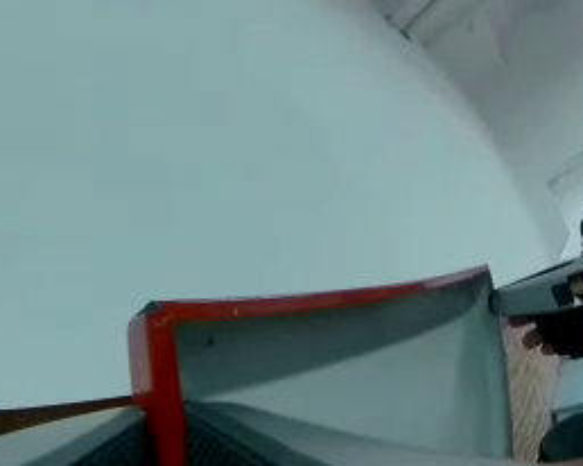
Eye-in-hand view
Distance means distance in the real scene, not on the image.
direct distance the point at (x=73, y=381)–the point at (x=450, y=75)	336.2 cm.
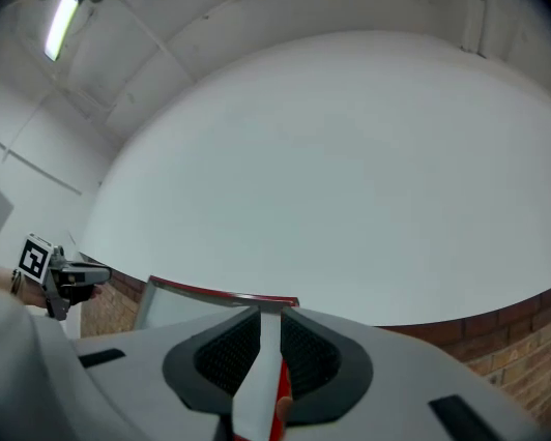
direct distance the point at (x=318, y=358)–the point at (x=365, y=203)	23.6 cm.
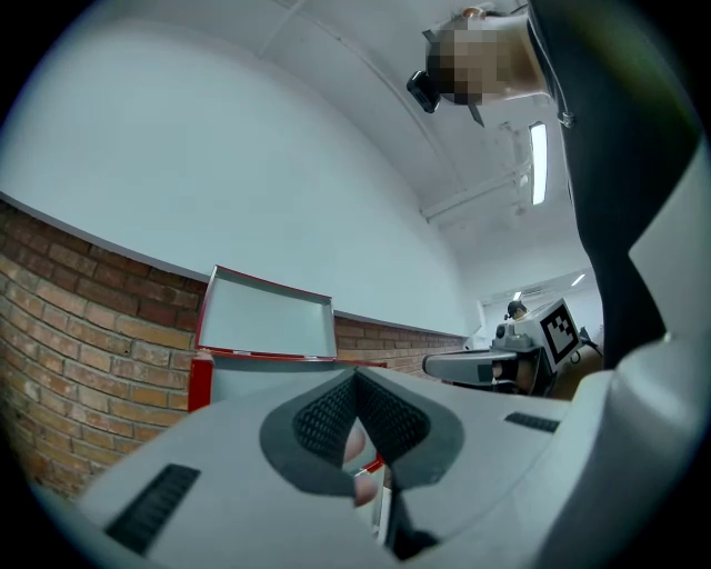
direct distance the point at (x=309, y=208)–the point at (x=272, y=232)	21.2 cm.
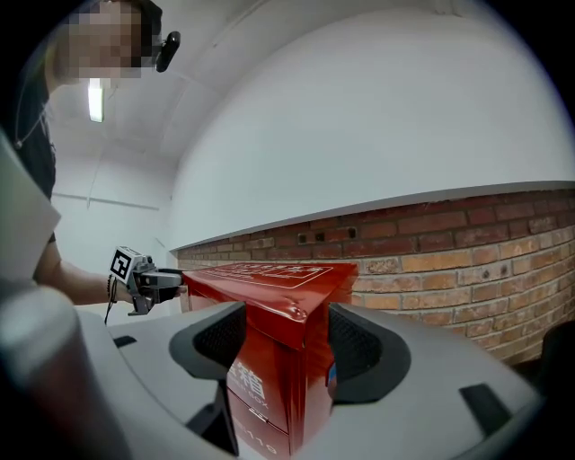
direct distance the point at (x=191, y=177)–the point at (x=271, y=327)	174.4 cm.
